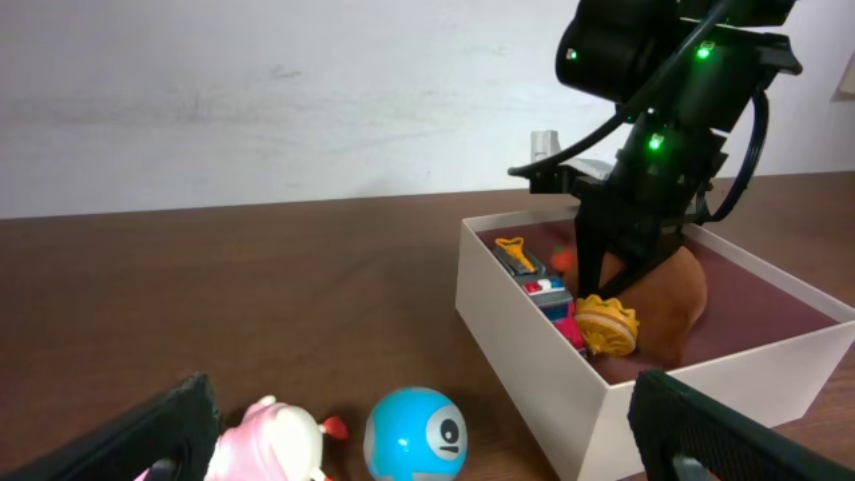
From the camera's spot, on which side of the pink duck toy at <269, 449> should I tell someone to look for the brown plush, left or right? Right.
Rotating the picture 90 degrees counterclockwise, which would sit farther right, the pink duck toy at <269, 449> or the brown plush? The pink duck toy.
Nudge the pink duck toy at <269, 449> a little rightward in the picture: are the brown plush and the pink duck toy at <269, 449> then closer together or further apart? Closer together.
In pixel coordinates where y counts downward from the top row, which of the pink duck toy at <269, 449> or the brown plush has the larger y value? The pink duck toy.
